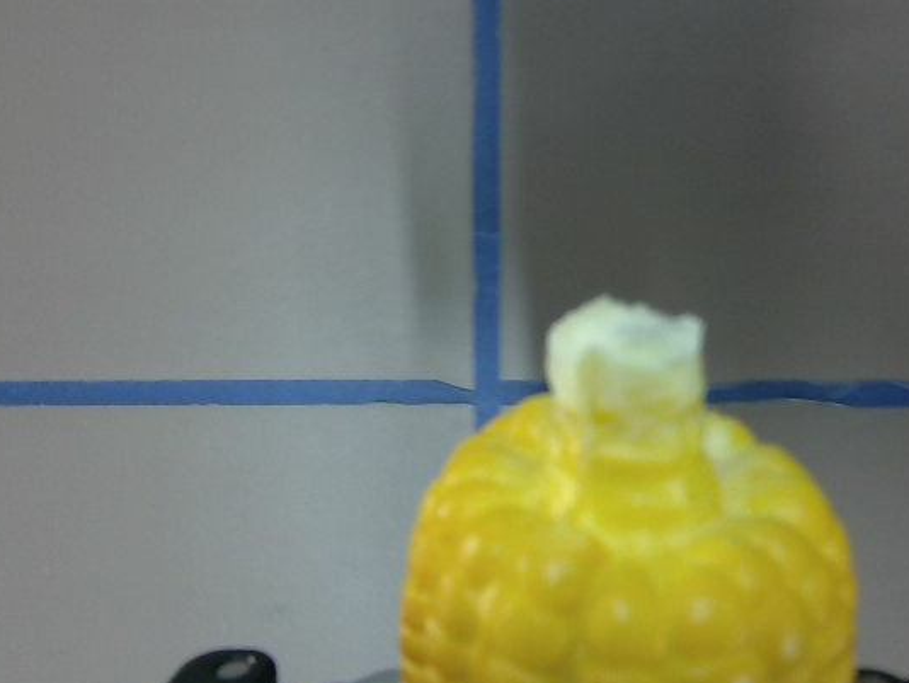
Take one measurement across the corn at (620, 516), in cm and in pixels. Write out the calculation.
Actual span ~ 6.2 cm
Edge pixels: (419, 516), (834, 516)
Span in pixels = 834 - 419 = 415 px
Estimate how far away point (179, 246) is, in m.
0.290
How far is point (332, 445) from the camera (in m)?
0.304
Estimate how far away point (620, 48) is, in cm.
27.3
